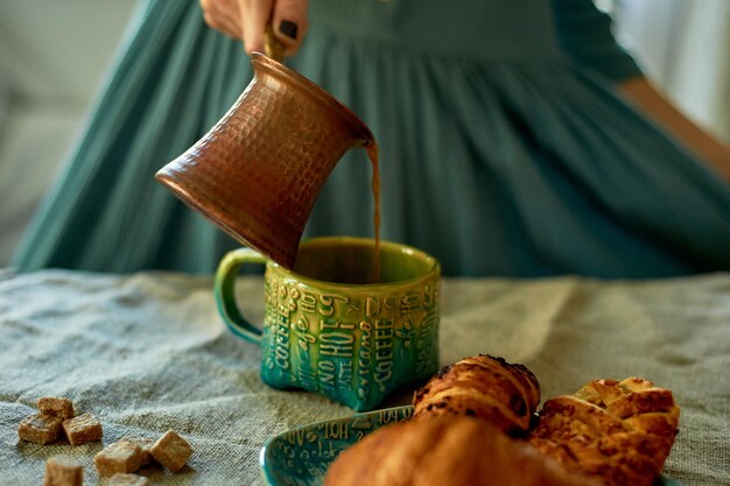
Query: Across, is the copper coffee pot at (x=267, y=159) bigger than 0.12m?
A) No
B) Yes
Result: A)
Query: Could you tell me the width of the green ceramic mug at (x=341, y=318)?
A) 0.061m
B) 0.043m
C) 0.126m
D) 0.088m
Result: D)
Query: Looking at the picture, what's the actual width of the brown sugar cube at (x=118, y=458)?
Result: 0.015m
